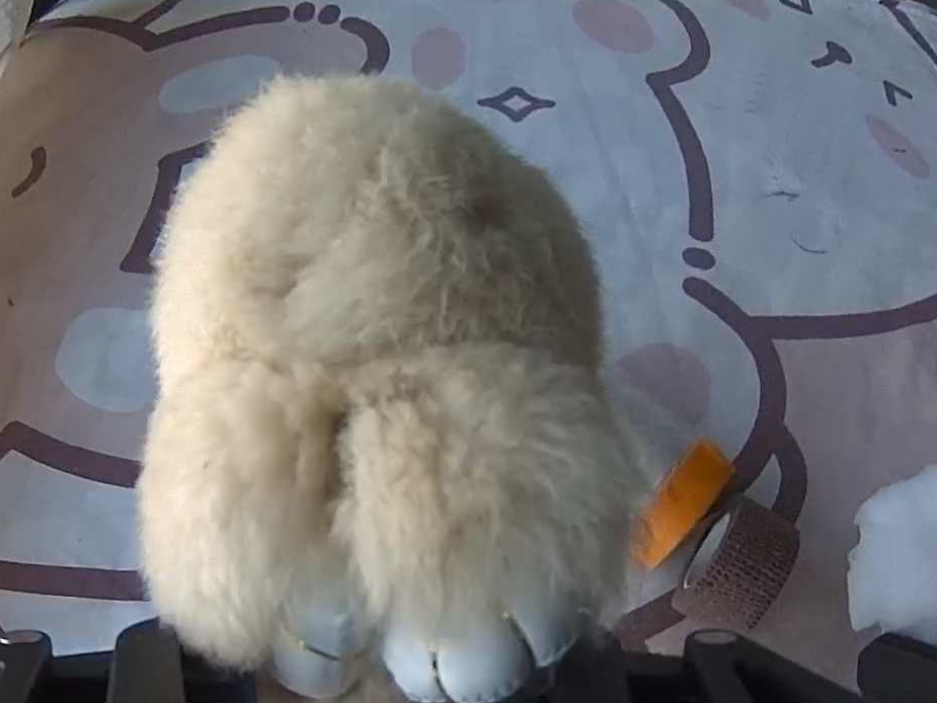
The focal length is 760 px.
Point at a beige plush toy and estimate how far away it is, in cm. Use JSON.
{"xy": [396, 484], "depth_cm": 8.4}
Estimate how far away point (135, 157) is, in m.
0.354
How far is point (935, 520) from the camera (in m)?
0.127
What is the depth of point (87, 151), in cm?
36.1
